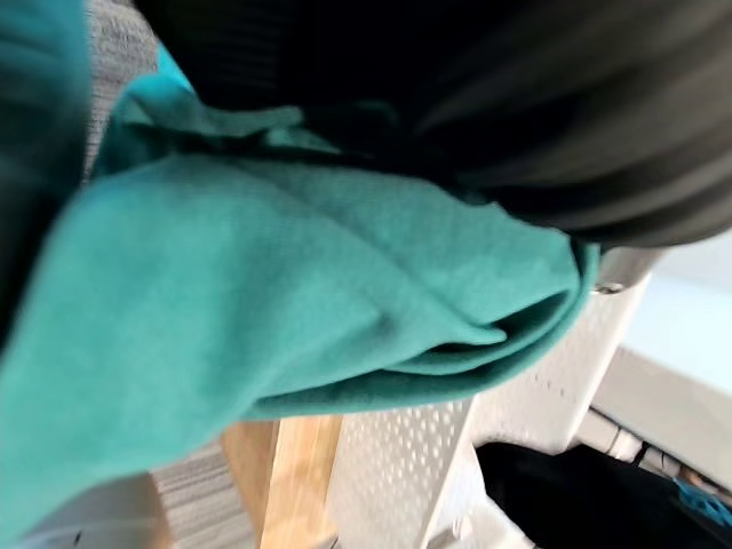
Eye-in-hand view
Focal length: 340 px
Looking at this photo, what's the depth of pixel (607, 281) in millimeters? It's about 121 mm away.
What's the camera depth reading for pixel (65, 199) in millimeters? It's roughly 68 mm from the lens.
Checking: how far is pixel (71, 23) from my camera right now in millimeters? Roughly 72 mm from the viewpoint.
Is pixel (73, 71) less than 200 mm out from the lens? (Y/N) Y
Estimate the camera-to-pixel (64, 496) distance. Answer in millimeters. Maybe 76 mm.
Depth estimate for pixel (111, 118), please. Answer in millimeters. About 68 mm.
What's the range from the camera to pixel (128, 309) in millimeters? The depth is 63 mm.
